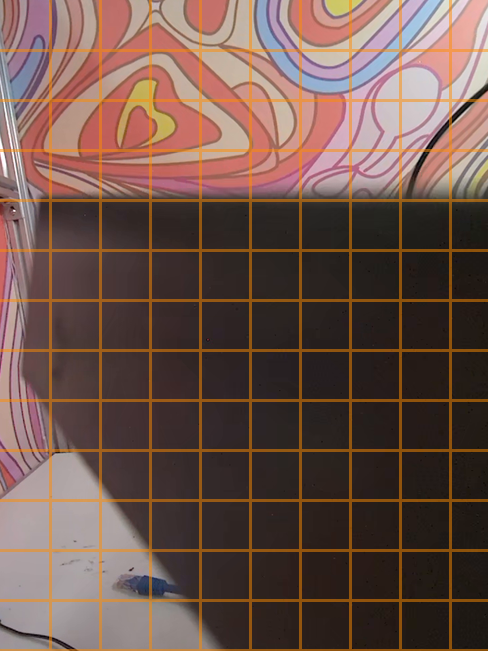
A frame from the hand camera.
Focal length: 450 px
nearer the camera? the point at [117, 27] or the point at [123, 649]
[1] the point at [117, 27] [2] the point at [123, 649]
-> [2]
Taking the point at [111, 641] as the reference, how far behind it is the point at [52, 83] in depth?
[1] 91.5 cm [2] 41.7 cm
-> [2]
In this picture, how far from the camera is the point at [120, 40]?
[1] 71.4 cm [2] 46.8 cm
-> [1]
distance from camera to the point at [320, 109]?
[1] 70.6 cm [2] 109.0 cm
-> [1]
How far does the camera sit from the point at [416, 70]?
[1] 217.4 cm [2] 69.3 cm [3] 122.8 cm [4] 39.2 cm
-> [2]
